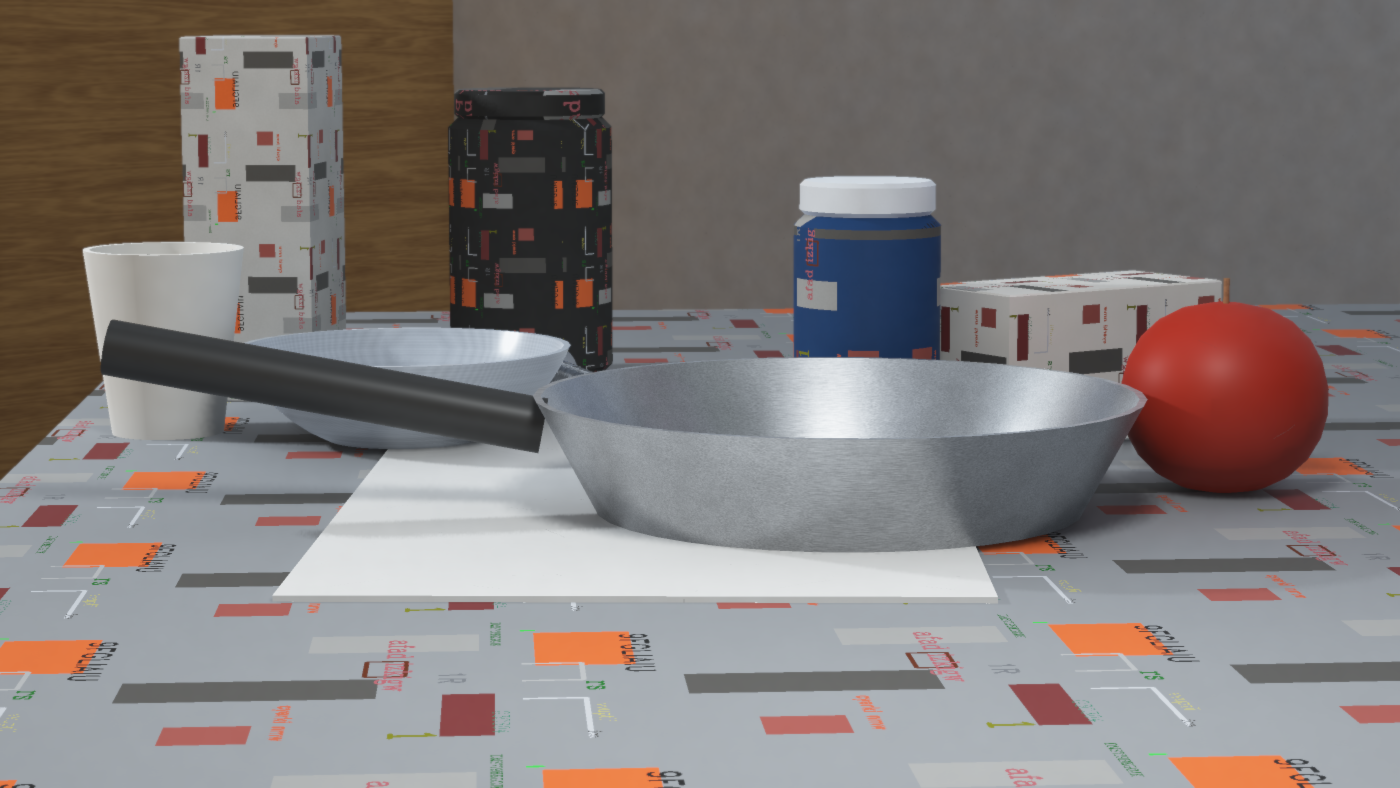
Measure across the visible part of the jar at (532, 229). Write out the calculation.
Physical size ≈ 8.5 cm
Endpoints: (449, 230), (611, 229)
Size in the image = √((611 - 449)² + (230 - 229)²) = 162 px
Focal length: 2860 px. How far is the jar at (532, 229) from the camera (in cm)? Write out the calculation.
Depth = focal length · physical size / size in the image = 2860 · 8.5 / 162 = 150.1 cm
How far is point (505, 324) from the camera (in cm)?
149.9
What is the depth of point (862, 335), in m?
1.254
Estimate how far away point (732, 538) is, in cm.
104.4
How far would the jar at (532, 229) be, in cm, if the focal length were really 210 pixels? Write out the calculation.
Depth = focal length · physical size / size in the image = 210 · 8.5 / 162 = 11.0 cm
